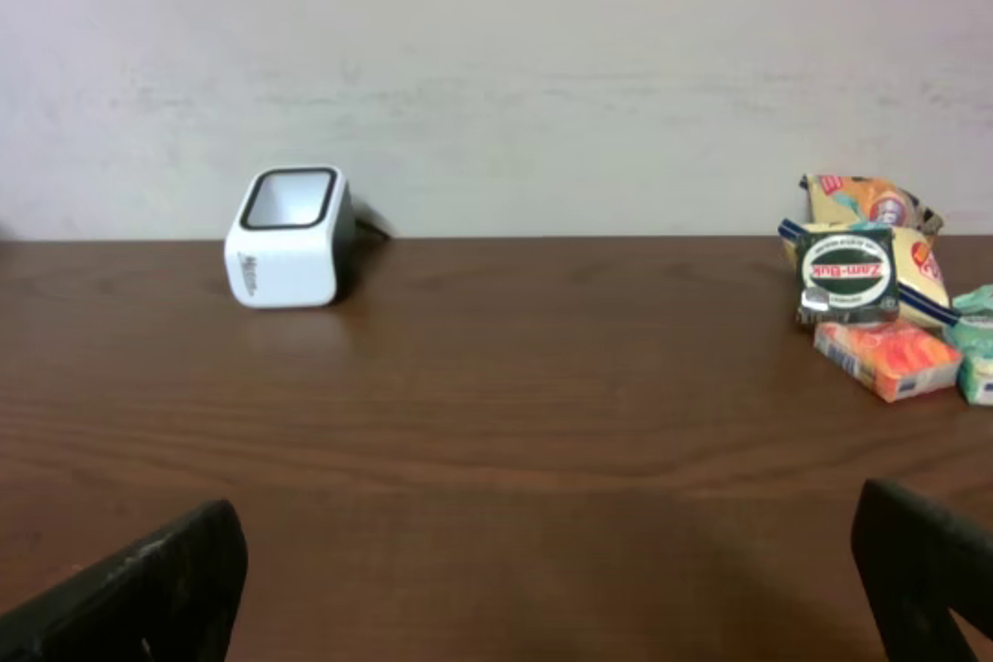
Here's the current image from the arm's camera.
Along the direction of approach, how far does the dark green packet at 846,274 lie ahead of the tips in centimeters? 32.2 cm
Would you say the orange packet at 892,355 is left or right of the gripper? Right
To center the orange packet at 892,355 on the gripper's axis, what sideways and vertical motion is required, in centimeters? 22.5 cm right, 10.1 cm down
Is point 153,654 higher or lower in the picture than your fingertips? Lower
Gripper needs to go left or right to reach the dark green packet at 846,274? Right
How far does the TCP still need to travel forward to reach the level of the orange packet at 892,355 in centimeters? 26.6 cm
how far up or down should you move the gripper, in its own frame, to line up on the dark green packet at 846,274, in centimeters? 6.7 cm down
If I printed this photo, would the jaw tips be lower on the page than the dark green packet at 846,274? Yes
